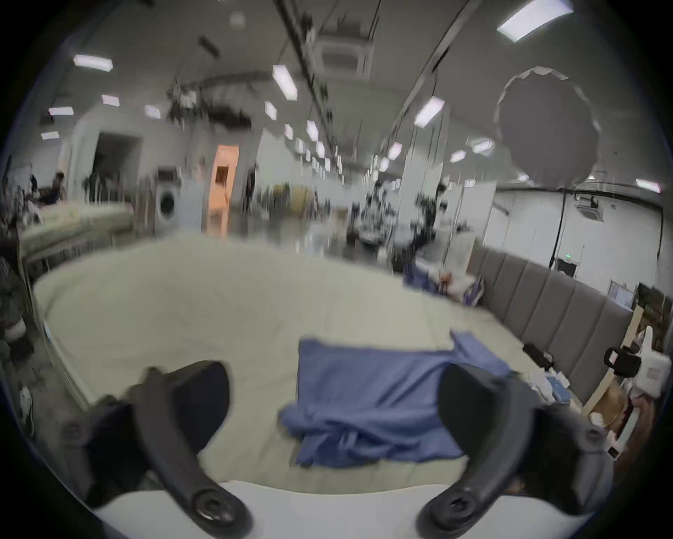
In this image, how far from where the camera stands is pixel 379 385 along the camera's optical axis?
0.350 meters

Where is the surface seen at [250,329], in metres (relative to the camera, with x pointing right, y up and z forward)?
(-0.199, -0.137, 0.423)

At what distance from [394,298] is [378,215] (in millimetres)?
3641

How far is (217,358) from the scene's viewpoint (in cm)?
31.0

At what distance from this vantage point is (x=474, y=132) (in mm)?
4863

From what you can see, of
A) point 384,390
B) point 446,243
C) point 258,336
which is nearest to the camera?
point 384,390

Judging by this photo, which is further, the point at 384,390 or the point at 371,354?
the point at 371,354

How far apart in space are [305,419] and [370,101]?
7.725m

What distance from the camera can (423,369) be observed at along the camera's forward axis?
0.403 metres

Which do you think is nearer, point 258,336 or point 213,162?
point 258,336

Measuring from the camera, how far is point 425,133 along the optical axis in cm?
506.7

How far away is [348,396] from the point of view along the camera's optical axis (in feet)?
1.028

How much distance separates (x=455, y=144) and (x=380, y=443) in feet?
27.719

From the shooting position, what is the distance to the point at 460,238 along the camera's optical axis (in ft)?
9.797

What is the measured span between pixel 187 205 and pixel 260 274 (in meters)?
2.502

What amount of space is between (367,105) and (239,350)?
779.2 cm

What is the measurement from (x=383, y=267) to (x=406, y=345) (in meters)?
2.891

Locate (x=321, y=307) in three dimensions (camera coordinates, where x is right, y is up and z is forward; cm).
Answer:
(-4.6, -11.5, 61.1)

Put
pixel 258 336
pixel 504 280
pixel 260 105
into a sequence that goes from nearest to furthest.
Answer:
1. pixel 258 336
2. pixel 504 280
3. pixel 260 105

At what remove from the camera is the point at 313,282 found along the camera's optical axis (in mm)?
786

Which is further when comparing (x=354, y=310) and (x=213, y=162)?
(x=213, y=162)

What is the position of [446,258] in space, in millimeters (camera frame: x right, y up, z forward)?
(2066, 231, 3405)

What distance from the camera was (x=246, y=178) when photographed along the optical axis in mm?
6049
